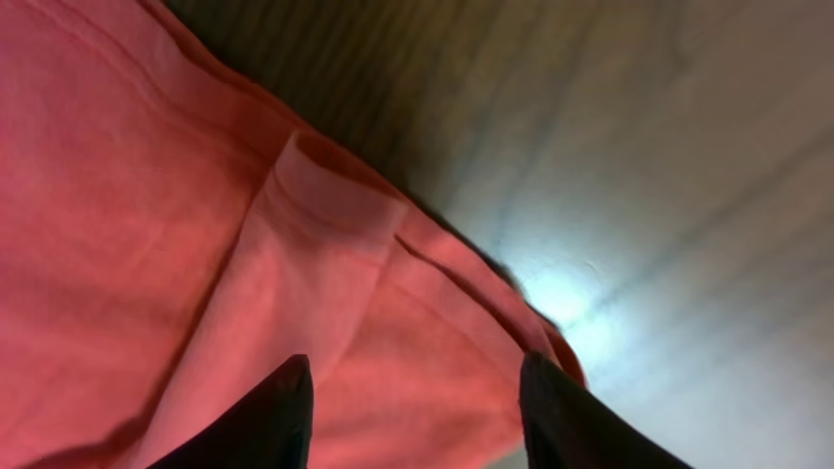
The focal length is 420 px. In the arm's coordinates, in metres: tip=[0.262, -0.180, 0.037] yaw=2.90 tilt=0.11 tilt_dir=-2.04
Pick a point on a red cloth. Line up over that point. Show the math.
Red cloth: pixel (215, 252)
Going straight down, the gripper lands at: (410, 295)
Offset right in the image ≈ -0.062 m
Offset up in the image ≈ 0.015 m
Image right, in the arm's axes = (cos(yaw), sin(yaw)) = (cos(2.90), sin(2.90)) = (-0.971, 0.239)
Image up, in the arm's axes = (-sin(yaw), cos(yaw)) = (-0.239, -0.971)
Move = offset right × image right + offset up × image up = -0.062 × (-0.971, 0.239) + 0.015 × (-0.239, -0.971) = (0.057, -0.029) m
New position = tip + move = (0.262, -0.180) + (0.057, -0.029) = (0.319, -0.209) m
Length of the move = √(0.057² + (-0.029)²) = 0.064 m
Lined up to begin with (within 0.02 m)? 0.064 ≥ 0.02, so no
